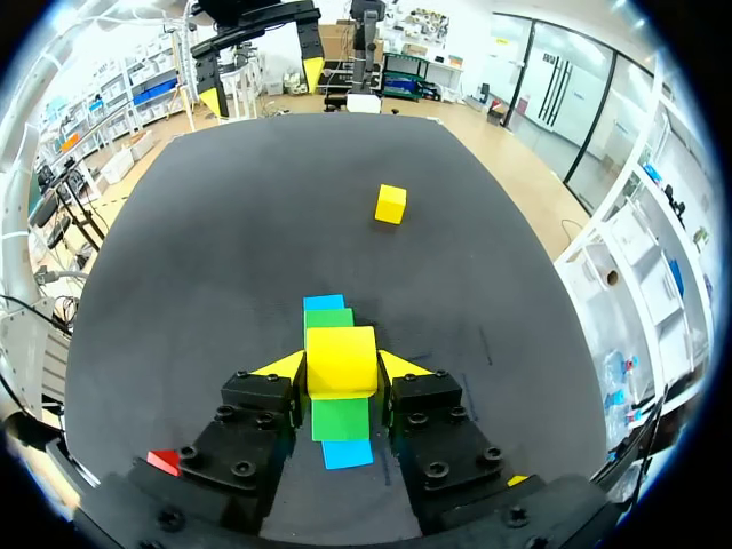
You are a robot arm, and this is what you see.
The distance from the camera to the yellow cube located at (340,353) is 9.7 cm.
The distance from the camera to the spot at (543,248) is 27.9 cm.
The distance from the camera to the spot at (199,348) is 17.5 cm.
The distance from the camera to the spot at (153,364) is 15.6 cm.
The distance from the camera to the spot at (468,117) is 300.1 cm.
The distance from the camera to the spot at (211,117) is 241.0 cm.
